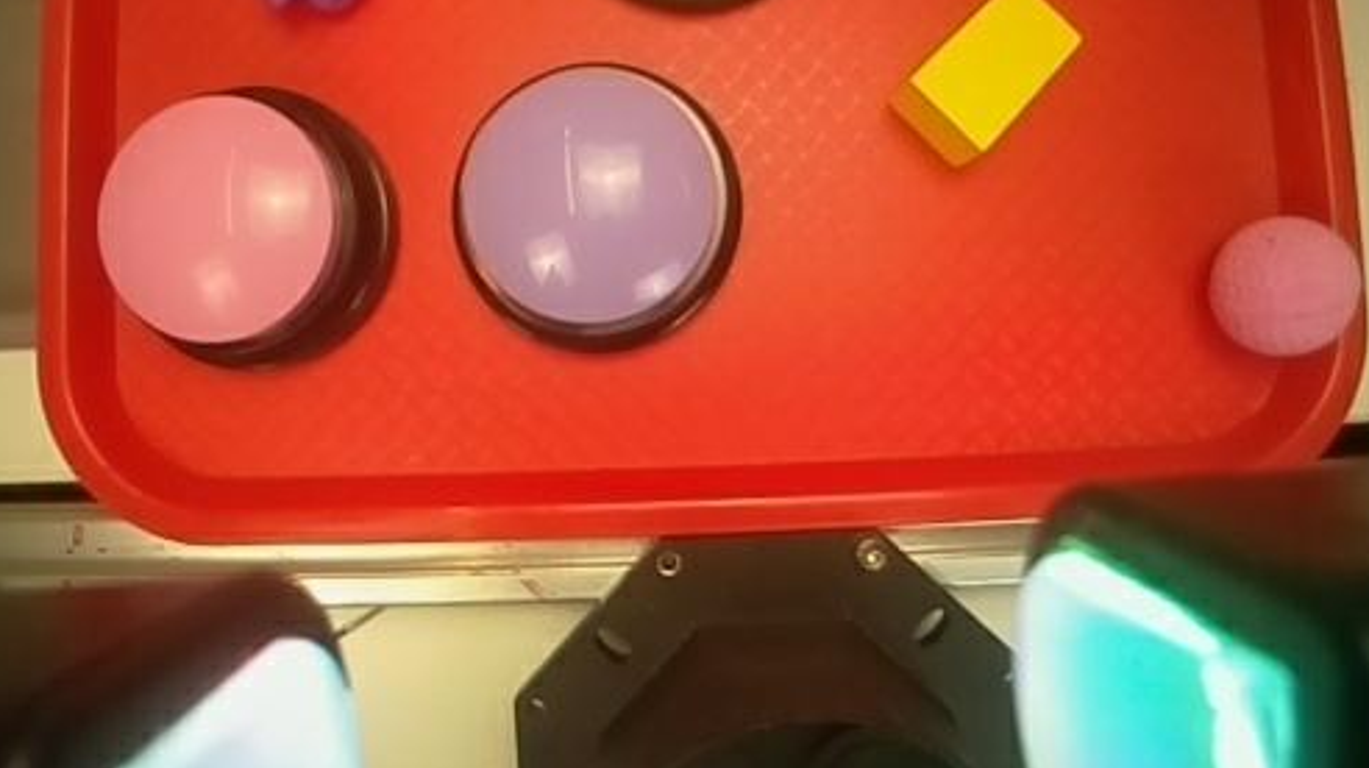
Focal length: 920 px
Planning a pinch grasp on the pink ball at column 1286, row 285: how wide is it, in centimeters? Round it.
4 centimeters
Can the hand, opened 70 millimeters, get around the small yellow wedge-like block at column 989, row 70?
yep
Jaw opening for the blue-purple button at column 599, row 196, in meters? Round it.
0.07 meters
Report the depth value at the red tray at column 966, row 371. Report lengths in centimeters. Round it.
28 centimeters
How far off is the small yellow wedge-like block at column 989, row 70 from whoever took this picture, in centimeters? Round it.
26 centimeters
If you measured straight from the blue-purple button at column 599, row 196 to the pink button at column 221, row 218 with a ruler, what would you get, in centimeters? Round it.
10 centimeters
